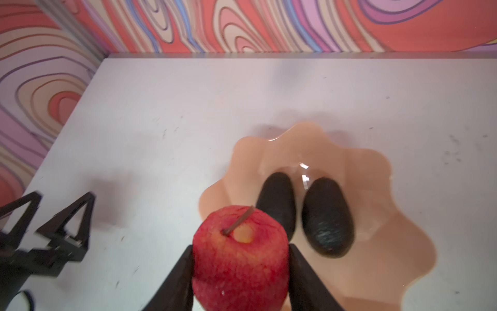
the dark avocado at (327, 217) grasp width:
0.058 m
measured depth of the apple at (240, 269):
0.071 m
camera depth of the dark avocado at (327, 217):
0.204 m
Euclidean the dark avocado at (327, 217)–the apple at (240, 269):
0.169 m
